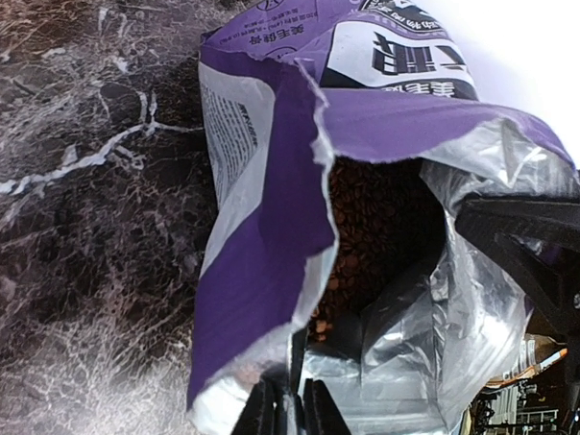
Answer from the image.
(1) How far away does the spot at pixel (32,77) sit from the point where this was shot? Measure in meters.
Solution: 0.132m
(2) Of the spot at pixel (139,418) and the spot at pixel (543,129), which sits deeper in the scene?
Solution: the spot at pixel (139,418)
(3) camera to the spot at pixel (164,34) distance pls
Measure in meters.
Solution: 0.211m
(4) So how far away from us is the spot at pixel (427,288) in this picture? Measure in meters.
Solution: 0.167m
(5) Depth of the spot at pixel (23,32) from the viewer? Measure in meters.
Solution: 0.126m
